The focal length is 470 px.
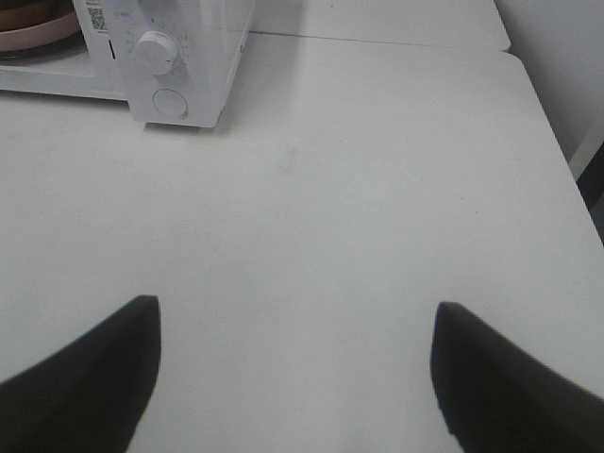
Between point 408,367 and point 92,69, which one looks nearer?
point 408,367

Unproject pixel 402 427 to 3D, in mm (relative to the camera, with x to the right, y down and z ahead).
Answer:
(69, 150, 326)

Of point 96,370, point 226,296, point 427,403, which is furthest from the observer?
point 226,296

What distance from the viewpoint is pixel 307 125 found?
55.0cm

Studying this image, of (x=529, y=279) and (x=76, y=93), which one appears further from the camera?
(x=76, y=93)

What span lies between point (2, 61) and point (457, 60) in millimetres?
561

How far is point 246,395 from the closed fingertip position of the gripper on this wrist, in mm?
245

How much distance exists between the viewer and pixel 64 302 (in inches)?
15.28

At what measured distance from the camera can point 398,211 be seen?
464 mm

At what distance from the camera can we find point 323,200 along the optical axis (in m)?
0.471

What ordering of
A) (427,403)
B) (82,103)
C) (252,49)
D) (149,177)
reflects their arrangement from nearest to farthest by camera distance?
(427,403) < (149,177) < (82,103) < (252,49)

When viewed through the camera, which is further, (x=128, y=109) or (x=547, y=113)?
(x=547, y=113)

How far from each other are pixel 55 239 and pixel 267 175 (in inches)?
8.15

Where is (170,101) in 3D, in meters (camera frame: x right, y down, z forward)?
(-0.139, -0.113, 0.499)

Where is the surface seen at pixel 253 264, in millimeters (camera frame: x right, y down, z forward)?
(-43, 49, 416)

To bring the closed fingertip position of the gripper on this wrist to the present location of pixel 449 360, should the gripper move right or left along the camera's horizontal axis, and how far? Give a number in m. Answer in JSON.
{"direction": "right", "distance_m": 0.034}

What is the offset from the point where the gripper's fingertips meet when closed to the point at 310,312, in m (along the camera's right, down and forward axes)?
(0.007, 0.054, 0.265)

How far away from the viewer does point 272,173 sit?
1.623ft

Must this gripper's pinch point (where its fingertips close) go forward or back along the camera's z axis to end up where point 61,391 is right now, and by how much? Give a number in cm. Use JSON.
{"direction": "back", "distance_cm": 4.7}

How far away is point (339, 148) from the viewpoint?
0.524 m

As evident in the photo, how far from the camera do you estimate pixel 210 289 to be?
398 millimetres

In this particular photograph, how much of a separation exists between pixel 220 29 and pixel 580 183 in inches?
17.50

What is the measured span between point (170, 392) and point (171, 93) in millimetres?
296

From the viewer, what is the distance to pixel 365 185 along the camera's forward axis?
48.8cm

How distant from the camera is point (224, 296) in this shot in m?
0.394

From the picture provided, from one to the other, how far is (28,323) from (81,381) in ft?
1.163
